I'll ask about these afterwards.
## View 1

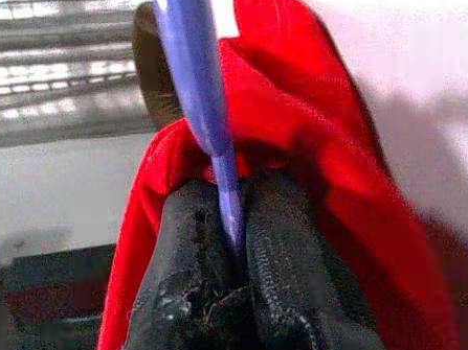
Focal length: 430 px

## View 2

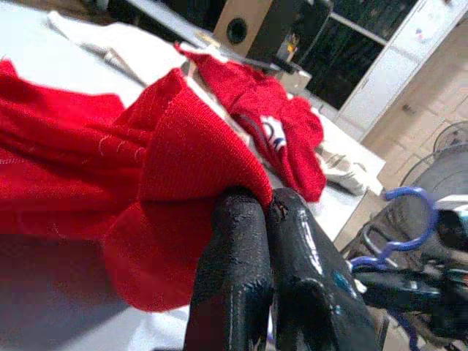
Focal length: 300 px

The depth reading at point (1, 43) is 39.4 cm.
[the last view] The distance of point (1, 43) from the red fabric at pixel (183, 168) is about 46.0 cm.
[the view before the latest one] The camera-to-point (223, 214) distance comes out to 7.2 cm.
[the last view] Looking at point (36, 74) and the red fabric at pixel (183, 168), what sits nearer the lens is the red fabric at pixel (183, 168).
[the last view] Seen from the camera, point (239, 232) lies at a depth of 6.7 cm.
